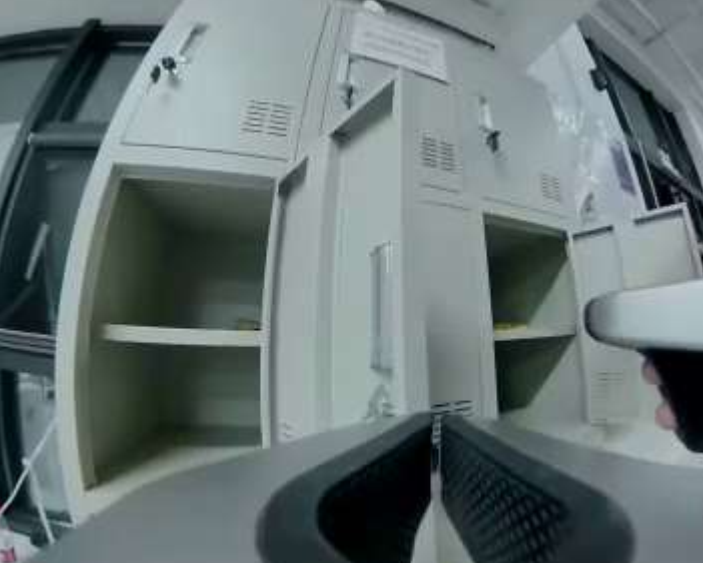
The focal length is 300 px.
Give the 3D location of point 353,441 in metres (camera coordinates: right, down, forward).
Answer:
(-0.001, 0.050, 0.090)

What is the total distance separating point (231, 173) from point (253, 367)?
0.445m

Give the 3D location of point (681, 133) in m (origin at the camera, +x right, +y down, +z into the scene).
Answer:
(5.333, -2.553, 2.758)

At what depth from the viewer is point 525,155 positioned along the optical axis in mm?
545

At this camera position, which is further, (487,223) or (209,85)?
(487,223)

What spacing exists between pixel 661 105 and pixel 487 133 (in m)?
5.805

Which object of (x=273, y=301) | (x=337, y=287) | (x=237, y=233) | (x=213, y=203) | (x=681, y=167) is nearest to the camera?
(x=337, y=287)

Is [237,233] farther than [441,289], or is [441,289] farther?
[237,233]

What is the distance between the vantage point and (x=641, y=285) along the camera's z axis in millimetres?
403

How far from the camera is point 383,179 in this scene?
23.6cm

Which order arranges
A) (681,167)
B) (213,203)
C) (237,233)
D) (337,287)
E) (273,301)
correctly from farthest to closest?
(681,167) → (237,233) → (213,203) → (273,301) → (337,287)

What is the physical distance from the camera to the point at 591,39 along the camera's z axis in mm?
2337

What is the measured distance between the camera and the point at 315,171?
32.2cm

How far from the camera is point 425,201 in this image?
46.3cm

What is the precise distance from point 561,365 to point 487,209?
0.430 m

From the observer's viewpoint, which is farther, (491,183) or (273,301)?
(491,183)

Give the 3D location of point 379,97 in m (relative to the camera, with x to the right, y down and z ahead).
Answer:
(0.018, -0.163, 0.242)

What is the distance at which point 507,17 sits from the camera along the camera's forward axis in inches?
45.25

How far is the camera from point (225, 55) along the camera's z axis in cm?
43.8

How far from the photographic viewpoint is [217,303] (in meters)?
0.717

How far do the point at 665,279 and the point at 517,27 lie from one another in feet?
5.063

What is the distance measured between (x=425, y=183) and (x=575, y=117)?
2.634 feet

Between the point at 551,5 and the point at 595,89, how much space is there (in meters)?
1.081
